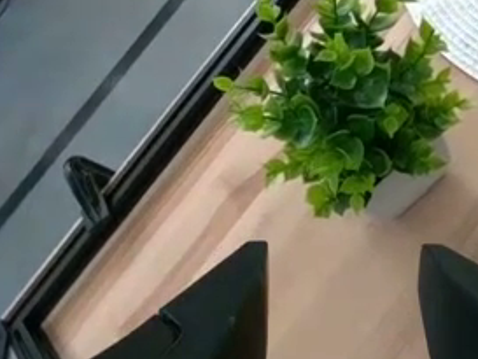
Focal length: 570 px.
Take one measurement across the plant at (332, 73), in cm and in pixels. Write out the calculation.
Real size ~ 10.7 cm
Endpoints: (261, 33), (442, 136)
Size in pixels = sqrt((442 - 261)**2 + (136 - 33)**2) = 208 px
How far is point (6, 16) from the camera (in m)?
2.490
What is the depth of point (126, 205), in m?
0.482
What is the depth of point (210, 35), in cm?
187.4
